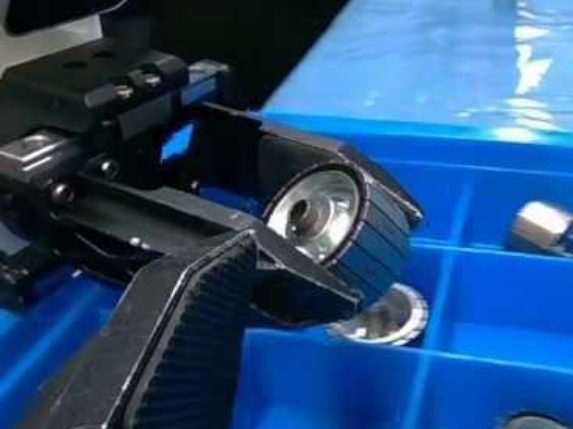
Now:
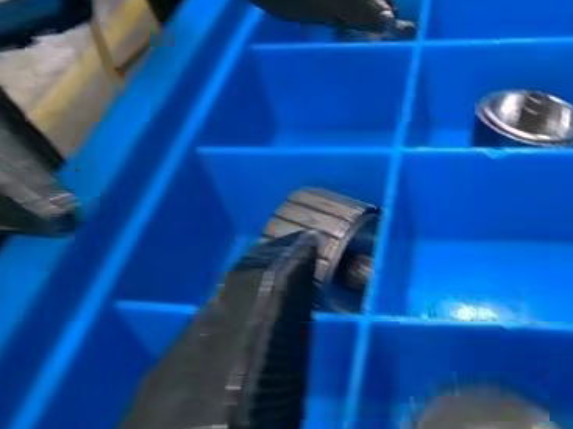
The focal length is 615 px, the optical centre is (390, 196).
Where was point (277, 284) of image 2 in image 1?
on the gripper
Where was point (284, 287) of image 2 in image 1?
on the gripper
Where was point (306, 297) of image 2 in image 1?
on the gripper
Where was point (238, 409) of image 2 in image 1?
on the gripper
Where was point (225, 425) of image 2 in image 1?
on the gripper
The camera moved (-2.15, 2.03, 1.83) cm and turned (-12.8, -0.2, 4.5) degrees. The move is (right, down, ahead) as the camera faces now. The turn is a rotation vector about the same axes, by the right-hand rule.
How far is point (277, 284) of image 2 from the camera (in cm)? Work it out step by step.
In image 1: it moves with the camera, so can't triangulate
Estimated depth: about 8.0 cm
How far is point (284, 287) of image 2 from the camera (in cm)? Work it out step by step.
In image 1: it moves with the camera, so can't triangulate
Estimated depth: about 8.0 cm
